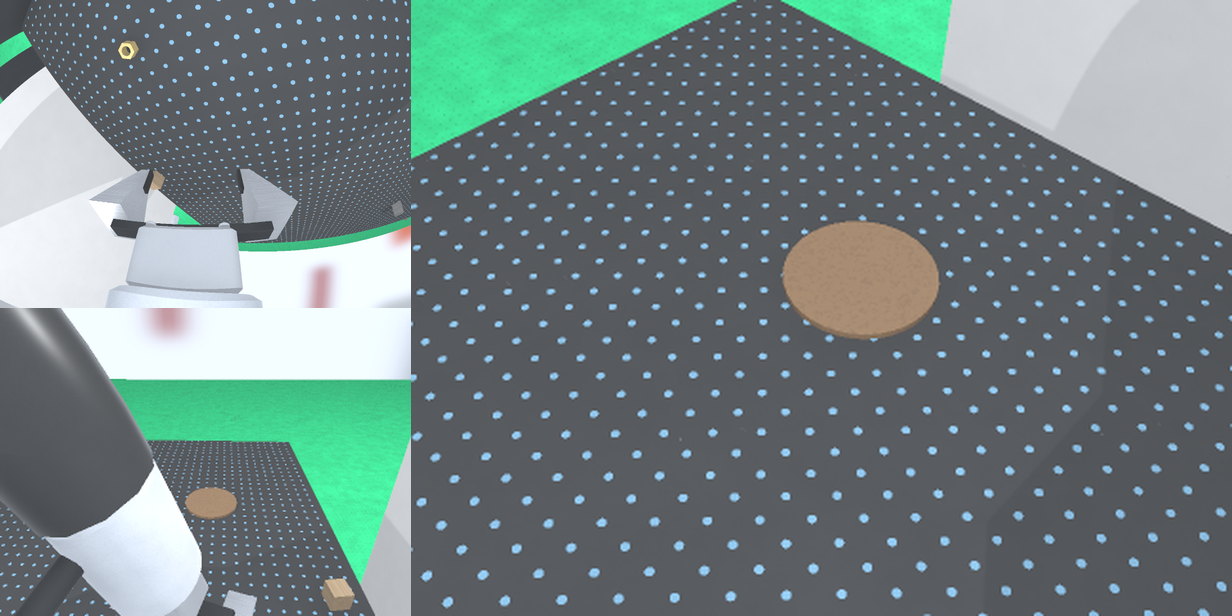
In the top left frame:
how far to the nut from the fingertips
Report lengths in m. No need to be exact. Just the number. 0.13
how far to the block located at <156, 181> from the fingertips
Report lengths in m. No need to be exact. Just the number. 0.18
